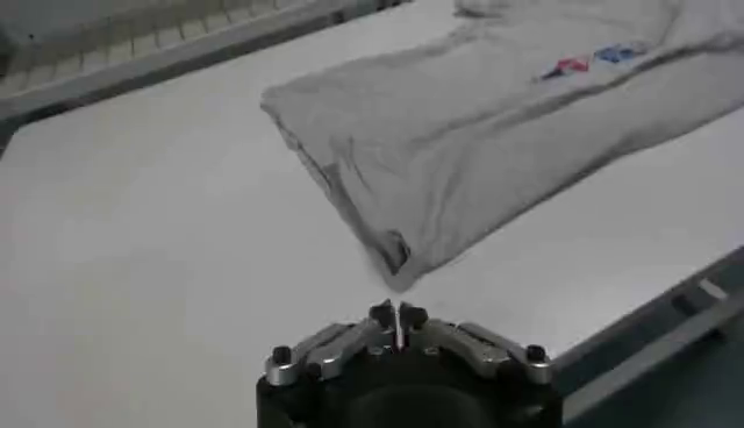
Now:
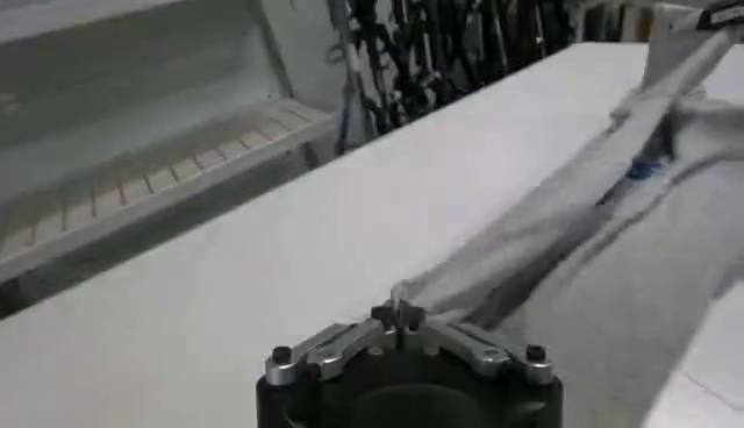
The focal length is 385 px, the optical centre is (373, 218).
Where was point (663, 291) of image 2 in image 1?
[574, 148]
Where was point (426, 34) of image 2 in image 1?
out of view
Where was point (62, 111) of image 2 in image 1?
out of view
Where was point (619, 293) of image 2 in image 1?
[537, 146]
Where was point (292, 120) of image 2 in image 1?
out of view
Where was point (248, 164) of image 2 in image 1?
[275, 25]
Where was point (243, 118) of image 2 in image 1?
out of view
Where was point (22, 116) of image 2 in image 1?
out of view
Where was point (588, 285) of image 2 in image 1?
[516, 138]
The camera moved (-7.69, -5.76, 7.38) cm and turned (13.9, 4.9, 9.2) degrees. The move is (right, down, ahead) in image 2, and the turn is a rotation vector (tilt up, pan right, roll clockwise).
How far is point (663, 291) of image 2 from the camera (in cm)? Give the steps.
Same point in image 1: (574, 148)
Lens distortion: small
With the camera's turn undone = (574, 148) rotated by (-13.9, -4.9, -9.2) degrees = (524, 216)
Parallax in x = 524 - 663 = -139 px
Pixels from centre = 524 - 373 = 151 px
Depth = (focal length · move right - pixels from centre · move ahead) / parallax = (385 · (-7.69) - 151 · 7.38) / (-139) = (-2960.65 - 1114.38) / (-139) = -4075.03 / (-139) = 29.3 cm
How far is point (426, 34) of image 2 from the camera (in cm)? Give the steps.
Same point in image 1: out of view, so can't triangulate
Estimated depth ≈ 125.4 cm
